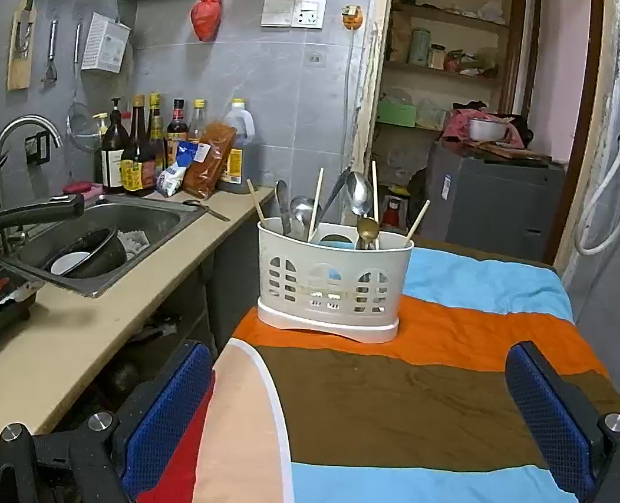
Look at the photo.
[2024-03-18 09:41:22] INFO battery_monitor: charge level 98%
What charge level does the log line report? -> The log reports a charge level of 98%.
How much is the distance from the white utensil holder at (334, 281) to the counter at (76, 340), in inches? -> 13.3 in
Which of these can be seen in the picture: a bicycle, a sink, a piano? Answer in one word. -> Sink
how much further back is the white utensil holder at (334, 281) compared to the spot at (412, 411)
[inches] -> 3.1 in
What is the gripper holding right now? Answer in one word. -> Nothing
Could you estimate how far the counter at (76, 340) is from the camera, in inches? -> 15.0 in
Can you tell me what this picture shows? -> A robot gripper faces a kitchen table with a striped cloth and a white basket of utensils, beside a counter with a sink and bottles.
